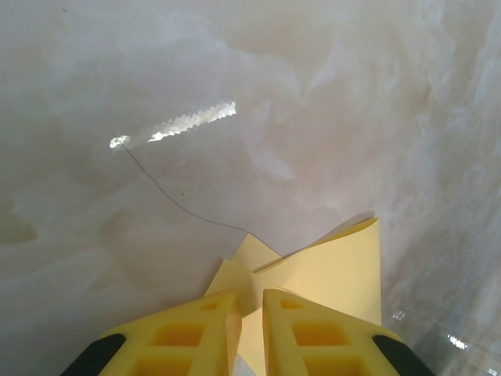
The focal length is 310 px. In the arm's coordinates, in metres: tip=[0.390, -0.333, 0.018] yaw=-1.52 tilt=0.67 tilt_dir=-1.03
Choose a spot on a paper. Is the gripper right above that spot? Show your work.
Paper: pixel (334, 273)
Where the gripper would land: (245, 301)
Offset right in the image ≈ 0.040 m
Offset up in the image ≈ -0.001 m
Image right, in the arm's axes = (cos(yaw), sin(yaw)) = (cos(-1.52), sin(-1.52)) = (0.051, -0.999)
Image up, in the arm's axes = (-sin(yaw), cos(yaw)) = (0.999, 0.051)
Move = offset right × image right + offset up × image up = 0.040 × (0.051, -0.999) + (-0.001) × (0.999, 0.051) = (0.001, -0.040) m
Target = tip + move = (0.390, -0.333) + (0.001, -0.040) = (0.391, -0.373) m
Length of the move = √(0.001² + (-0.040)²) = 0.040 m
Lined up (within 0.02 m)? 0.040 ≥ 0.02, so no
